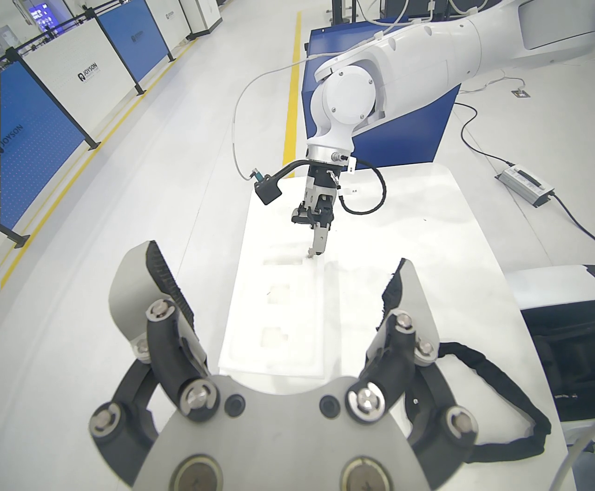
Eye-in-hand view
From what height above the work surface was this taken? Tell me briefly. The lens's height over the work surface is 47.6 cm.
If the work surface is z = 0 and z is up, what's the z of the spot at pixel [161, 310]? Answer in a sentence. Relative to the work surface, the height of the spot at pixel [161, 310] is 40.6 cm.
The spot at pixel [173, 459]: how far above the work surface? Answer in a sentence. The spot at pixel [173, 459] is 41.4 cm above the work surface.
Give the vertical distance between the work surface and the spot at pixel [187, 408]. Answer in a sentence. Measured up from the work surface, the spot at pixel [187, 408] is at 41.2 cm.
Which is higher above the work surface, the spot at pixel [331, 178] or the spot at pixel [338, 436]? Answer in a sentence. Of the spot at pixel [331, 178] and the spot at pixel [338, 436], the spot at pixel [338, 436] is higher.
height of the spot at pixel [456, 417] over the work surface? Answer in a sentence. The spot at pixel [456, 417] is 38.8 cm above the work surface.
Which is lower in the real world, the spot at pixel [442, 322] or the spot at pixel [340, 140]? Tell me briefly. The one that's lower is the spot at pixel [442, 322].
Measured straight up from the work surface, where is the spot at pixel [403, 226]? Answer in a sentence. Measured up from the work surface, the spot at pixel [403, 226] is at 0.0 cm.
